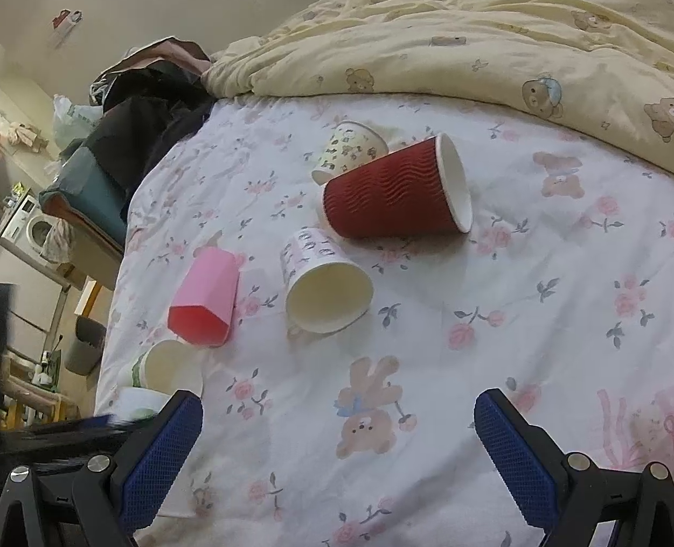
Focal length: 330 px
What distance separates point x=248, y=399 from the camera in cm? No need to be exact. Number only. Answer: 28
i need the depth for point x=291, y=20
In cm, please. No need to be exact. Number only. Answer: 101
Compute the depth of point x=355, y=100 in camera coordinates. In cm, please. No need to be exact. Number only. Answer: 48
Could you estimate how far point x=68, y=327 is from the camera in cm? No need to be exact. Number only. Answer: 178
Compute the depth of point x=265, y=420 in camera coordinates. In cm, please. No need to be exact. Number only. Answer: 25
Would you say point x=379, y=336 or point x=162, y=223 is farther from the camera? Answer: point x=162, y=223
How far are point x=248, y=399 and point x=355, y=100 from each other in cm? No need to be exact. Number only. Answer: 46
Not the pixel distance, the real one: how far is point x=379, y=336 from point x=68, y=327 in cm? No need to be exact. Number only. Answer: 250
